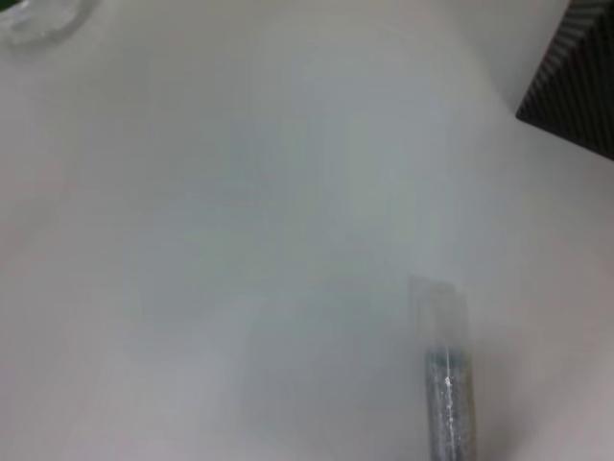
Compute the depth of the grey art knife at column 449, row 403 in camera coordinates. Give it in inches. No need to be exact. The depth is 7in.
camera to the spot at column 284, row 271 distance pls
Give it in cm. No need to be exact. Approximately 20cm.
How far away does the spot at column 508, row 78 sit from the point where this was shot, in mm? Maybe 199mm.
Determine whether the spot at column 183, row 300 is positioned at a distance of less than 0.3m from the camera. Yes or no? Yes.
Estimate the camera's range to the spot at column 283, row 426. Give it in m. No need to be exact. Its depth is about 0.19m.
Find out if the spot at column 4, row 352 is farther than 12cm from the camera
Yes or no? Yes.
